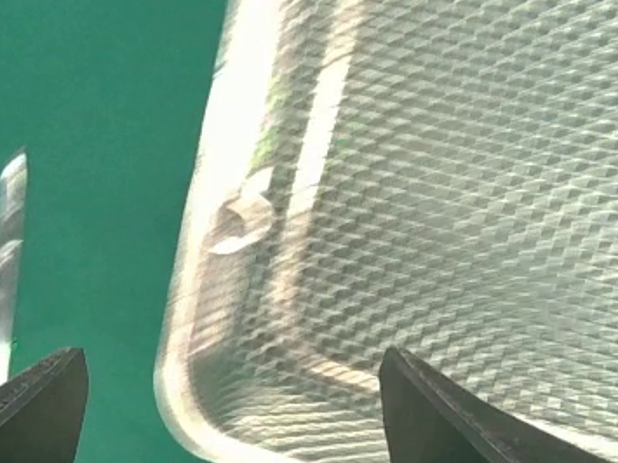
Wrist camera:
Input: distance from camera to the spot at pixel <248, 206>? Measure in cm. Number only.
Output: 20.8
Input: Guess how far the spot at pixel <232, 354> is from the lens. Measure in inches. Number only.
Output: 10.3
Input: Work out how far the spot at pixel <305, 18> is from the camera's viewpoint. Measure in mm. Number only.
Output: 266
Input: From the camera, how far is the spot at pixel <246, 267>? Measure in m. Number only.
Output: 0.267
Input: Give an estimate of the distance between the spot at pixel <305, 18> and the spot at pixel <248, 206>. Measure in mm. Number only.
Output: 94
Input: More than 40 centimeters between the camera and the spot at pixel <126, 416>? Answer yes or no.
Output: no
